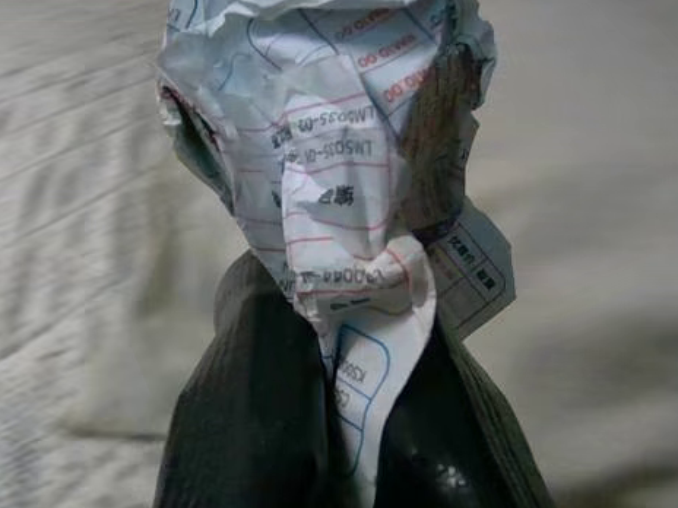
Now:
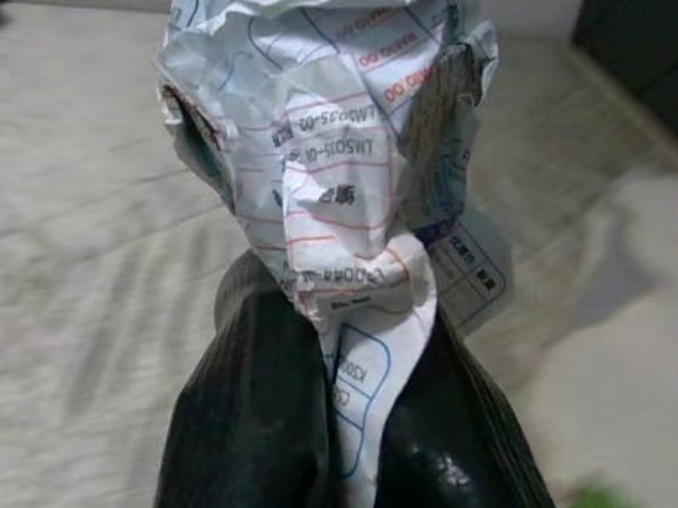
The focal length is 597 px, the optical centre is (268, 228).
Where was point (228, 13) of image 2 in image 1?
moved
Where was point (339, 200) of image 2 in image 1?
moved
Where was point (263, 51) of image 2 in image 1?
moved
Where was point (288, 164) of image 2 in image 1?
moved
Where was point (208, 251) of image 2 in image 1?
[23, 107]
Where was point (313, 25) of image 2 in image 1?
moved
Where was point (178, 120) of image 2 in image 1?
on the gripper
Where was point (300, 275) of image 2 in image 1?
moved
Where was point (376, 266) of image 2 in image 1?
moved
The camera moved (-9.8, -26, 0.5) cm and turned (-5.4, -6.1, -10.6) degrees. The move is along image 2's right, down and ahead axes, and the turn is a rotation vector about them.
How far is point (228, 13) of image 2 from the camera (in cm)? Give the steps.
Same point in image 1: it moved, so can't triangulate
Estimated depth ≈ 6.8 cm
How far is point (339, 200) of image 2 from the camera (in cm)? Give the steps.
Same point in image 1: it moved, so can't triangulate
Estimated depth ≈ 6.2 cm
